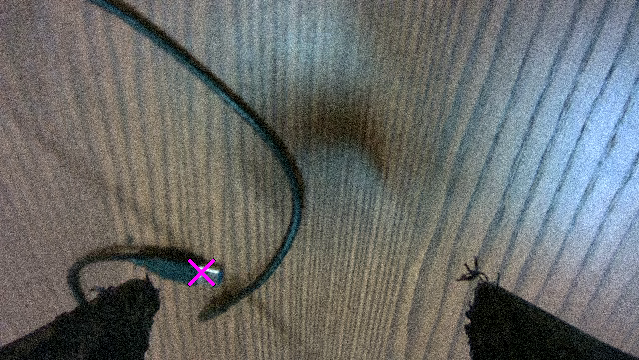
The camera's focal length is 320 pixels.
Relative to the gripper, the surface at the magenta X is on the left.
